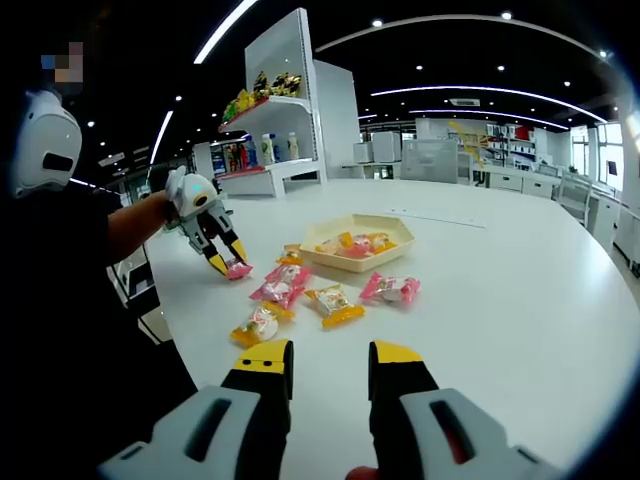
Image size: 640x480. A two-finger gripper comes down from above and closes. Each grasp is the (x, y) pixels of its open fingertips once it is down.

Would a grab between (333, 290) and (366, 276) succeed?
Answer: No

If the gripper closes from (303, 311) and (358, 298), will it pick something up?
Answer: Yes

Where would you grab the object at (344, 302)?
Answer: [[312, 313], [352, 298]]

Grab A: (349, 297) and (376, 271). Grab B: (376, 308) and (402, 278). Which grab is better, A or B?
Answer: B

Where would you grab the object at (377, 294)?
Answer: [[363, 284], [422, 294]]

